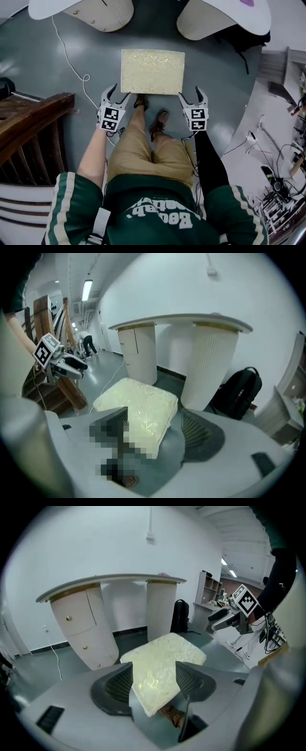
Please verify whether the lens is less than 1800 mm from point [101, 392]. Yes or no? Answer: Yes
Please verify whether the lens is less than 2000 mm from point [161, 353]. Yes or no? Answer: Yes
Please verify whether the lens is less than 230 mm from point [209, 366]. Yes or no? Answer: No
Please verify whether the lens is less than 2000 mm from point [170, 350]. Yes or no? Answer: Yes
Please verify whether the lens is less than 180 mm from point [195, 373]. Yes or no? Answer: No
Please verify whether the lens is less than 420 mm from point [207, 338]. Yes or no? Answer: Yes
